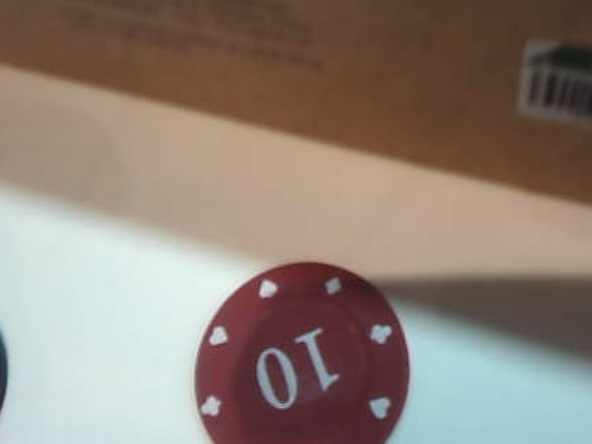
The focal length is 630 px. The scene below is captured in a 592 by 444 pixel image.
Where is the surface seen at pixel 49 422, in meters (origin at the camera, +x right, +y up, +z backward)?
(-0.046, -0.038, -0.122)

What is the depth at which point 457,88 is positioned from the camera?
9.3 cm

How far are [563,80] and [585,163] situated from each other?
0.022 meters

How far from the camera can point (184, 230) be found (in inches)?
5.07

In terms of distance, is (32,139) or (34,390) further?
(32,139)

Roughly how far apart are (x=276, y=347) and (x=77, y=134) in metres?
0.067

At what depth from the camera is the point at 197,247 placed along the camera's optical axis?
12.7 centimetres

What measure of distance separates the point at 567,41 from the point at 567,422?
0.060 m

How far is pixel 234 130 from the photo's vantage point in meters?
0.134

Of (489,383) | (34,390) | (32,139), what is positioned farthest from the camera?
(32,139)

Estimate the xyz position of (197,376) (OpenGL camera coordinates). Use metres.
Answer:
(-0.018, -0.028, -0.117)

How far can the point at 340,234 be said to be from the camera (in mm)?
120

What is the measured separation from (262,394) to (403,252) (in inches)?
1.42

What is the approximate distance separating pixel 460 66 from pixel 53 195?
3.62 inches

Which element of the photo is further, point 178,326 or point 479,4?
point 178,326

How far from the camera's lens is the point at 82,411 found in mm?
121

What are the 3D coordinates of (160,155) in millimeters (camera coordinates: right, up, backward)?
(-28, 14, -136)

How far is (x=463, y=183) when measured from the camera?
0.118m

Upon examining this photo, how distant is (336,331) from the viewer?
4.46 inches

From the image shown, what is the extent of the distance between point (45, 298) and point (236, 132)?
0.051 meters

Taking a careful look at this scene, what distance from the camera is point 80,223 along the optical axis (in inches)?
5.33

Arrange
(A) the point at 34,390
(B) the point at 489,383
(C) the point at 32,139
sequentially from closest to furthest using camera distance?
(B) the point at 489,383 → (A) the point at 34,390 → (C) the point at 32,139
